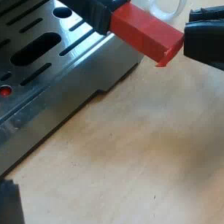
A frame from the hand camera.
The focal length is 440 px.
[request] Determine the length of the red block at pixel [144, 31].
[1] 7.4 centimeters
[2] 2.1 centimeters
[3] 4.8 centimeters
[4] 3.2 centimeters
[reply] [3]
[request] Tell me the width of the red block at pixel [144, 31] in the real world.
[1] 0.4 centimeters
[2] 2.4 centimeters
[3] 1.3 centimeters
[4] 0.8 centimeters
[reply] [2]
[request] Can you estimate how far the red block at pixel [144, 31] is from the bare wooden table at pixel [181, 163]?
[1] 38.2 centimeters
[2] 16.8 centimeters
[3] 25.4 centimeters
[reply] [2]
